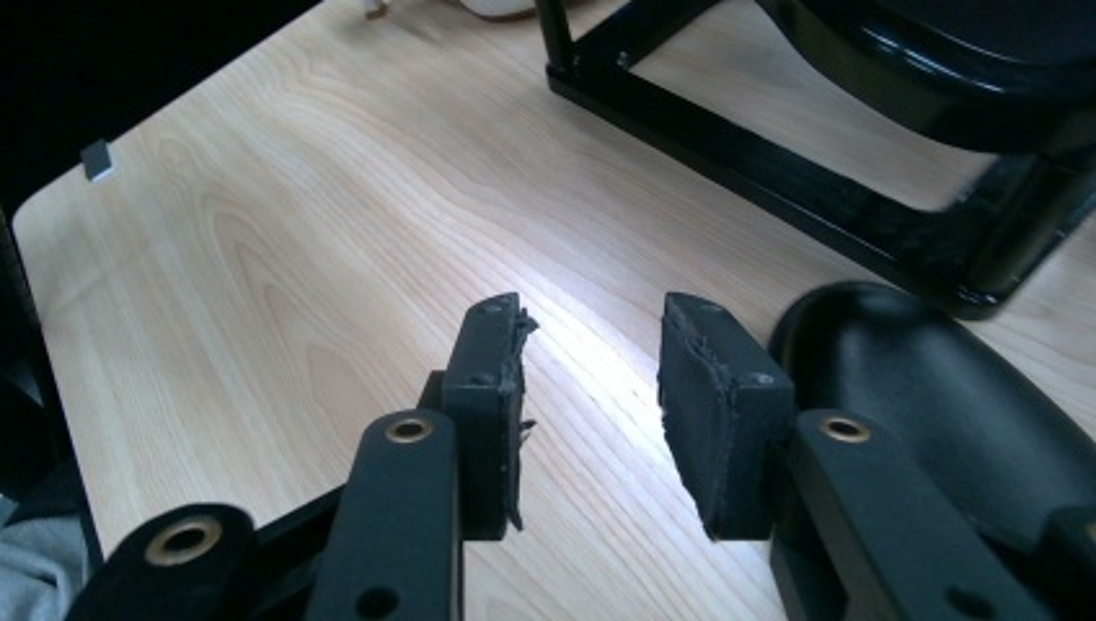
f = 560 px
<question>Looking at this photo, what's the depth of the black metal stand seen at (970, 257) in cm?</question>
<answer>Approx. 20.9 centimeters.</answer>
